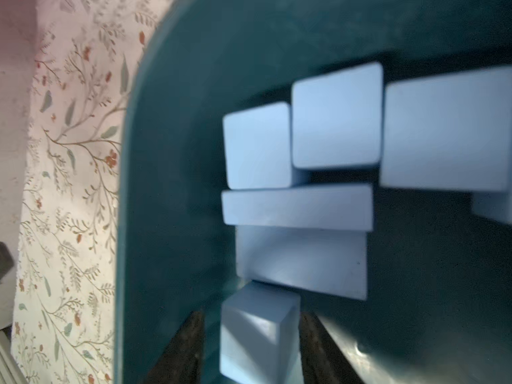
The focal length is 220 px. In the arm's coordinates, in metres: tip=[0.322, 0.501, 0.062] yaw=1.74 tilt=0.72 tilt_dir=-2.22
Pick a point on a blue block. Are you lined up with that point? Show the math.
Blue block: pixel (335, 99)
Going straight down, the gripper lands at: (253, 325)
Error right in the image ≈ 0.035 m
Error up in the image ≈ 0.081 m
Image right, in the arm's axes = (cos(yaw), sin(yaw)) = (cos(1.74), sin(1.74)) = (-0.168, 0.986)
Image up, in the arm's axes = (-sin(yaw), cos(yaw)) = (-0.986, -0.168)
Move = error right × image right + error up × image up = 0.035 × (-0.168, 0.986) + 0.081 × (-0.986, -0.168) = (-0.086, 0.021) m
Target = tip + move = (0.322, 0.501) + (-0.086, 0.021) = (0.236, 0.522) m
Length of the move = √((-0.086)² + 0.021²) = 0.089 m
Lined up (within 0.02 m)? 0.089 ≥ 0.02, so no
